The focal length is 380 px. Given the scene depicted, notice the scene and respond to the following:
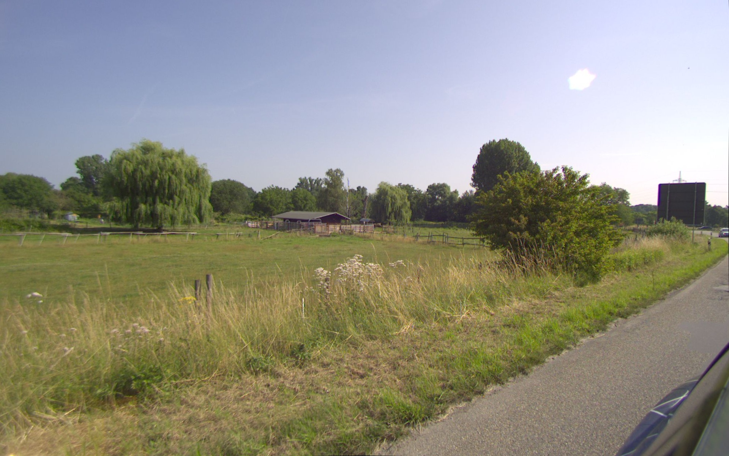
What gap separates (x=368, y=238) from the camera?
5683 centimetres

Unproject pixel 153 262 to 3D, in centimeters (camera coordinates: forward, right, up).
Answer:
(2543, -1388, -248)

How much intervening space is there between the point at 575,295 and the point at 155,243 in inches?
1705

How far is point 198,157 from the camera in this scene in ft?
205

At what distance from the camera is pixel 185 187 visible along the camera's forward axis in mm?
54932

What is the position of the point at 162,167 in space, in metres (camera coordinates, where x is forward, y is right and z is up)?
(52.94, -27.71, 7.54)

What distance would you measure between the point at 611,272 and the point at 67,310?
17705 millimetres

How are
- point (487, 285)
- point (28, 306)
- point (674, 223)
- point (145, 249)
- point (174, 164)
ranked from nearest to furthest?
point (487, 285)
point (28, 306)
point (674, 223)
point (145, 249)
point (174, 164)

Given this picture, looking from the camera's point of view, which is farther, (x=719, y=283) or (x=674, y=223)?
(x=674, y=223)

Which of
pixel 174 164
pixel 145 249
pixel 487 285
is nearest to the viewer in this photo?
pixel 487 285

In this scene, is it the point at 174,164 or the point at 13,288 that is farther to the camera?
the point at 174,164

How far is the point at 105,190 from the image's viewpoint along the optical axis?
173 feet

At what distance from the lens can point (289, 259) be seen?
27.6 meters

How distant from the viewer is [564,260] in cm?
1173

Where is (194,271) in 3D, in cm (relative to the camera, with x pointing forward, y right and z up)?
(1942, -851, -239)

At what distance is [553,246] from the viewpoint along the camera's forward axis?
37.8ft

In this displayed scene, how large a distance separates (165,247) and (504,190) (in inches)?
1317

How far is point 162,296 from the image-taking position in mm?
14349

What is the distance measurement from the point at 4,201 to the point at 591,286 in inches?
4156

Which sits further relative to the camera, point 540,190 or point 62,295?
point 62,295

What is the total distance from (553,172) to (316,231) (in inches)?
2280

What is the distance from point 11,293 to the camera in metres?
14.8

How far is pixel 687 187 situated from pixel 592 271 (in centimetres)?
2948
